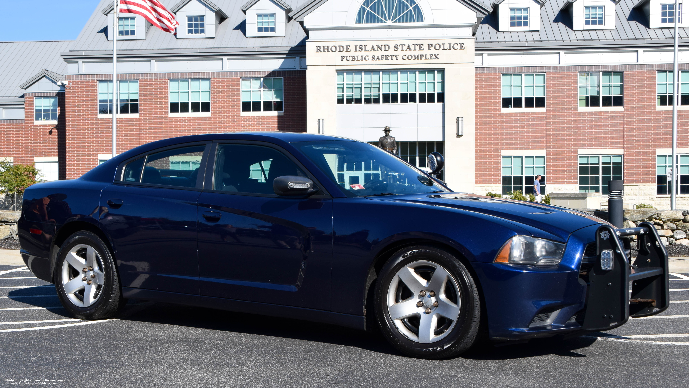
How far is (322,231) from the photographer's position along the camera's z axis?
4164 mm

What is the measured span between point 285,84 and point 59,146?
44.2ft

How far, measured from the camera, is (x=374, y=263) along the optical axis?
4055mm

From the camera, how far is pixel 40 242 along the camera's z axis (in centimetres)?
546

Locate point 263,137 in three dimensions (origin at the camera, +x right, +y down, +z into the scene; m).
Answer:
(-0.63, -0.45, 4.73)

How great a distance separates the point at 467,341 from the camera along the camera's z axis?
3688mm

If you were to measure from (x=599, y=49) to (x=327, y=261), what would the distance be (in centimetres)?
2713

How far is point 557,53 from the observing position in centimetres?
2789

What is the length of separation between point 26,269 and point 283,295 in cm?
694

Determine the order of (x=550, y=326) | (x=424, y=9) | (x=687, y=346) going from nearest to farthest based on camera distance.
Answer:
(x=550, y=326), (x=687, y=346), (x=424, y=9)

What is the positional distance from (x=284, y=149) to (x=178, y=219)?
1.00m

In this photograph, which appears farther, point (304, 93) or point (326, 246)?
point (304, 93)

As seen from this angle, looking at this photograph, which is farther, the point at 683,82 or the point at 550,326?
the point at 683,82

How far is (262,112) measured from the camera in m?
29.5

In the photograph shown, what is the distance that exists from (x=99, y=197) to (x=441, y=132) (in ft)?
74.9

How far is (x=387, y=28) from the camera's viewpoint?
86.0 feet

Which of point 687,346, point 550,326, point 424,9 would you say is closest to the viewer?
point 550,326

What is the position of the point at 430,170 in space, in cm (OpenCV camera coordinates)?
(95, -26, 666)

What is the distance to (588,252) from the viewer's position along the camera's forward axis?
12.1 ft

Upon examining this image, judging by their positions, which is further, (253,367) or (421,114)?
(421,114)

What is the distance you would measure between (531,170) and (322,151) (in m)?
25.3

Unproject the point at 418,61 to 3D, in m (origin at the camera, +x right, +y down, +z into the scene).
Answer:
(3.20, -5.77, 26.28)

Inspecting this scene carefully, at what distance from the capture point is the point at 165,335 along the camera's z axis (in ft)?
15.4
